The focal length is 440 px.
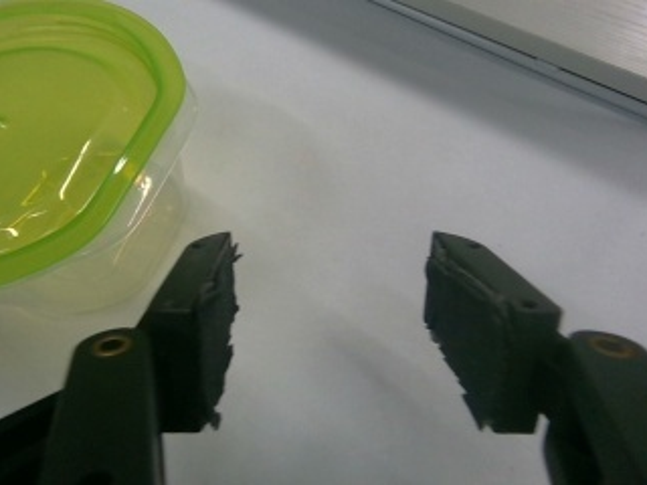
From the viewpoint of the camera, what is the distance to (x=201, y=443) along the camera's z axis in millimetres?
134

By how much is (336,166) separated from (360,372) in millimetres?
82

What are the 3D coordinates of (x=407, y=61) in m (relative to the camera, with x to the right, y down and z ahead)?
(0.038, -0.084, 0.205)

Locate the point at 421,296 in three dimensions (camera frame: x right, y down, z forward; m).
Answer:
(0.034, 0.018, 0.154)

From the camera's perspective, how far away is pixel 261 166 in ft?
0.59

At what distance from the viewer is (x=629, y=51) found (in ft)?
0.60

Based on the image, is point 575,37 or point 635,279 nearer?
point 635,279

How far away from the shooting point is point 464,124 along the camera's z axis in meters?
0.19

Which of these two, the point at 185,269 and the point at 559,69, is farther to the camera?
the point at 559,69

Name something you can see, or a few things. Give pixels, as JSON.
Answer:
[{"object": "tub", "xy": [9, 152]}]

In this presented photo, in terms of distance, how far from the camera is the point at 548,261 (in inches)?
6.27

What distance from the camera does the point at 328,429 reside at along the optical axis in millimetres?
135

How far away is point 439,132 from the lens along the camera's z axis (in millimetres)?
186

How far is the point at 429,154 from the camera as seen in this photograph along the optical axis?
181 mm

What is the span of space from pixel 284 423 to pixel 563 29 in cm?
19.3

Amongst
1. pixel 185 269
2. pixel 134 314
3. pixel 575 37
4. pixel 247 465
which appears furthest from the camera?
pixel 575 37

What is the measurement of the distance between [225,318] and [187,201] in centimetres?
10.1

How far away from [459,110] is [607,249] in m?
0.08
